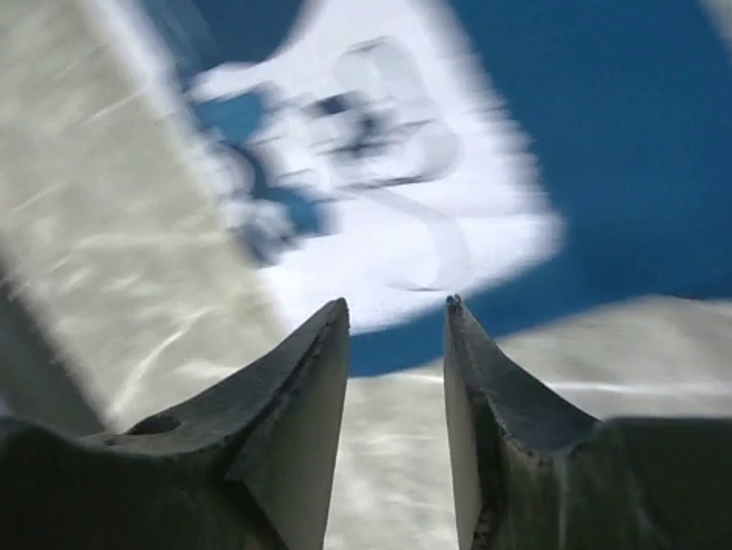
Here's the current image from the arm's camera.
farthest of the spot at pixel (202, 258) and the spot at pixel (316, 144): spot at pixel (202, 258)
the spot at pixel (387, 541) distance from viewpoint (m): 0.338
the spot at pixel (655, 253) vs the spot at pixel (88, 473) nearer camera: spot at pixel (88, 473)
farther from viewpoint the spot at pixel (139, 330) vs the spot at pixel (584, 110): spot at pixel (139, 330)
